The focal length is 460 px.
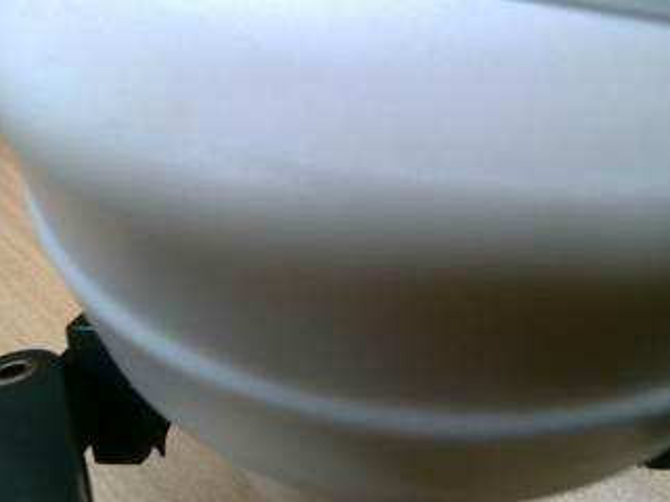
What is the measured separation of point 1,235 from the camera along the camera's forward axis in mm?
178

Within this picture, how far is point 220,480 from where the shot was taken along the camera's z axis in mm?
119

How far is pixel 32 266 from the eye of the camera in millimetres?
168

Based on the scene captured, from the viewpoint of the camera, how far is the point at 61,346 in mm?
145

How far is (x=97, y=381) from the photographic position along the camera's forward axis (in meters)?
0.070
